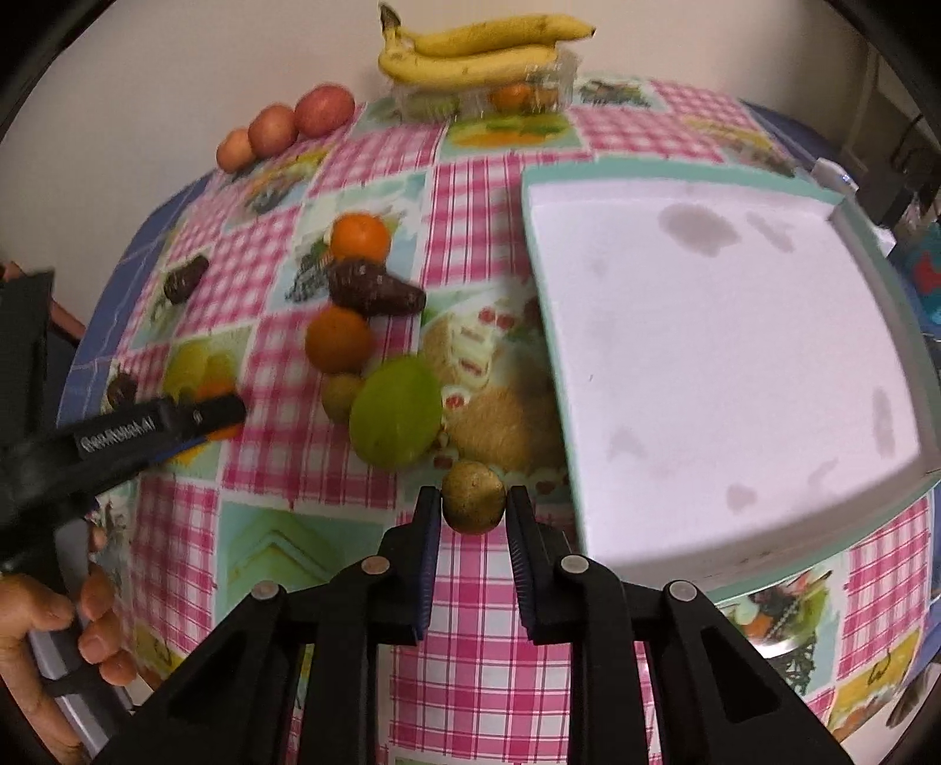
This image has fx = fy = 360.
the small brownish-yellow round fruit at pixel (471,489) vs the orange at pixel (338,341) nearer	small brownish-yellow round fruit
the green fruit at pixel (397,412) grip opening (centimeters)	3.7
